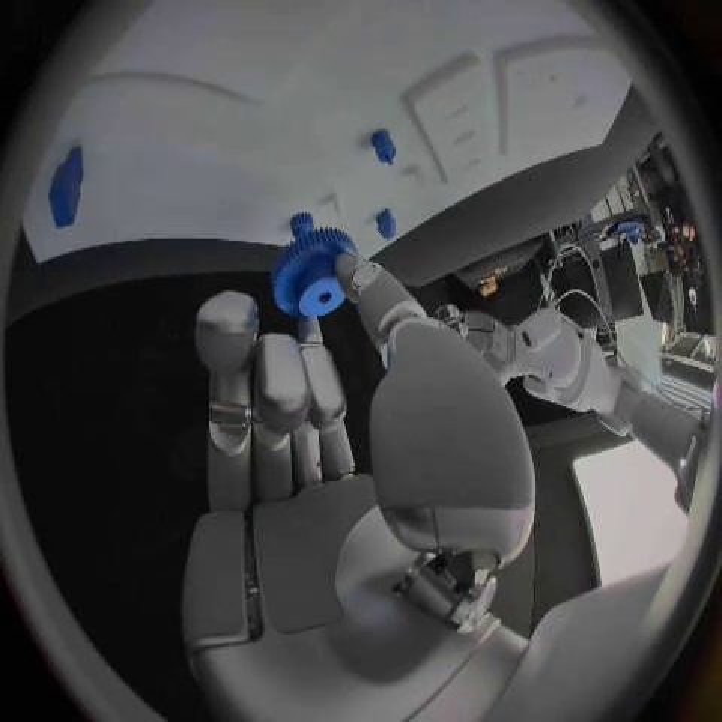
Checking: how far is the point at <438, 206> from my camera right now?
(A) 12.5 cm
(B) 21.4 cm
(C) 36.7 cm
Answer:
B
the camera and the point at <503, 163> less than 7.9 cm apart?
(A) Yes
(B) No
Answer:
B
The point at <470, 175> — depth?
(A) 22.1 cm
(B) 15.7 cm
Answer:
B
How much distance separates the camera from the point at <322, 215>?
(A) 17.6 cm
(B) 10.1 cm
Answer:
A
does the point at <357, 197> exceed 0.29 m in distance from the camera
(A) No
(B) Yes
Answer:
A
